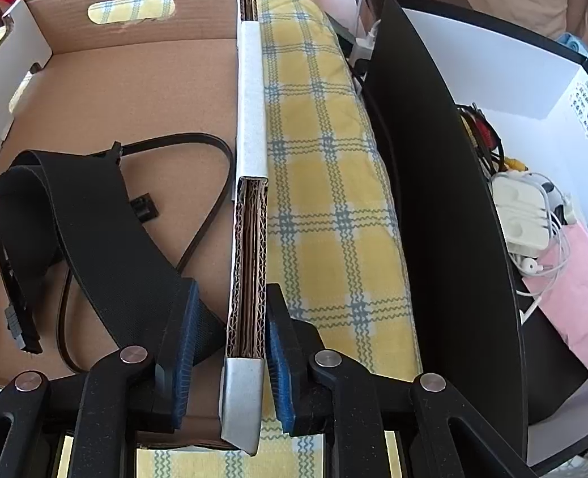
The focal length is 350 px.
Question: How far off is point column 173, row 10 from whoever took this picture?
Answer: Point column 173, row 10 lies at roughly 19 cm from the camera.

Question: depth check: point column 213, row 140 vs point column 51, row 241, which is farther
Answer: Comparing point column 51, row 241 and point column 213, row 140, the more distant object is point column 213, row 140.

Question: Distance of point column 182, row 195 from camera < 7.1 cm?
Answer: no

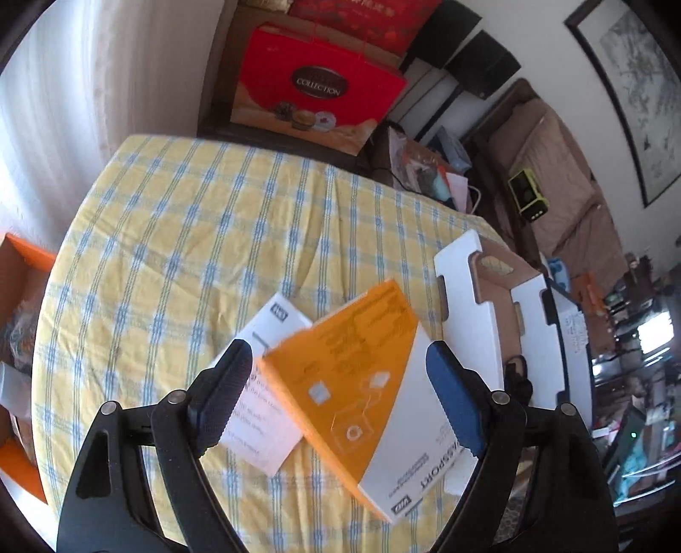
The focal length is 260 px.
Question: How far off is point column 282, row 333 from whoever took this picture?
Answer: Point column 282, row 333 lies at roughly 17 cm from the camera.

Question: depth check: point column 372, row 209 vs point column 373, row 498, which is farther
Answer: Comparing point column 373, row 498 and point column 372, row 209, the more distant object is point column 372, row 209.

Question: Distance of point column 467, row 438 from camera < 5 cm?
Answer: no

